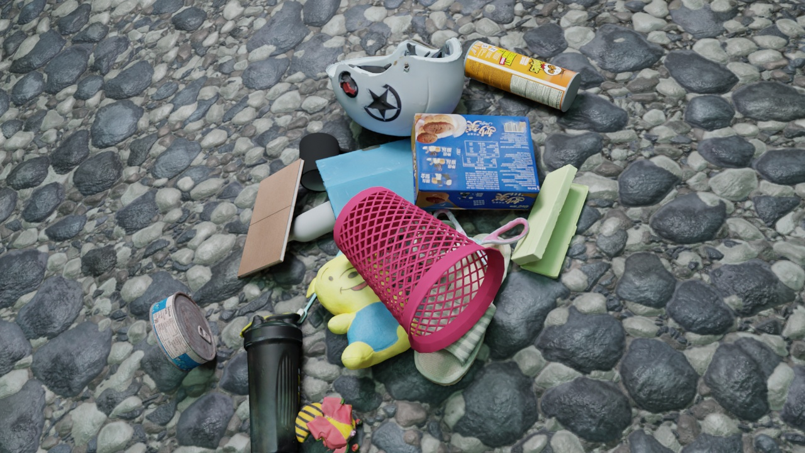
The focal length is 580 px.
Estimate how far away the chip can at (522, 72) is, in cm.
112.1
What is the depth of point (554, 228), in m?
0.94
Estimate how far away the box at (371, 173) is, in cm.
103.8
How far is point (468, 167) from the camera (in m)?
0.96
